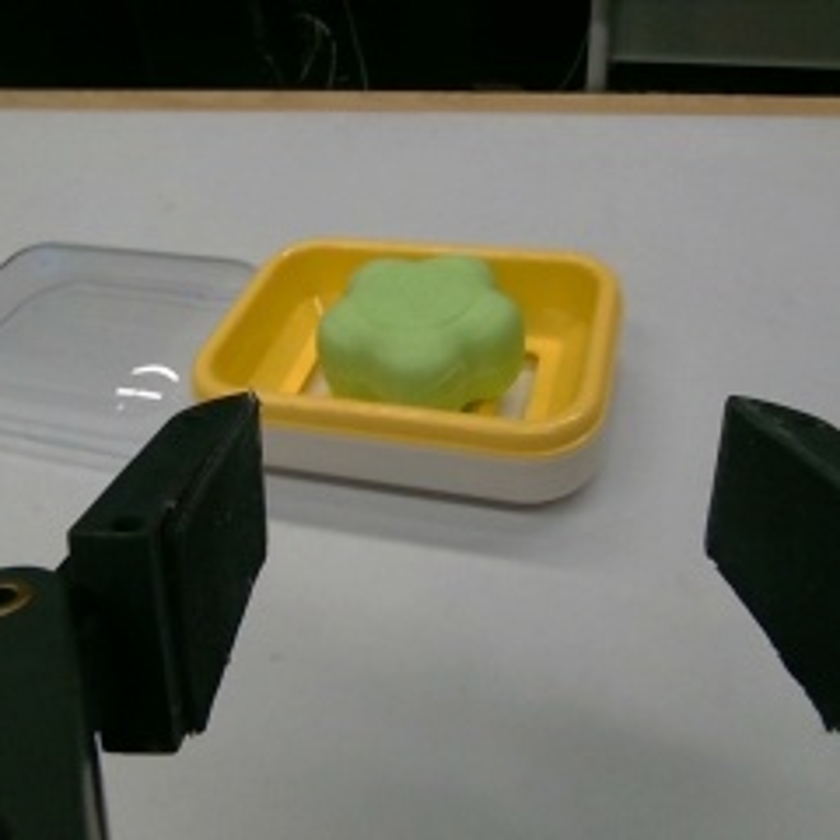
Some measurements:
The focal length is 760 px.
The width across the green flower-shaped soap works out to 0.062 m.
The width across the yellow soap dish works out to 0.129 m.
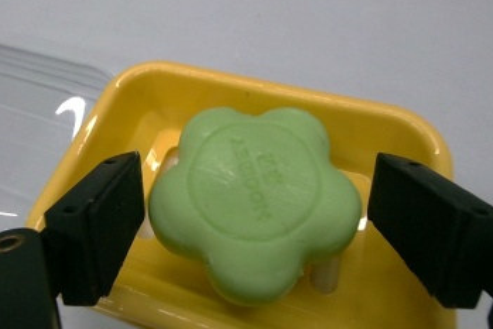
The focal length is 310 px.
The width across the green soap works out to 0.059 m.
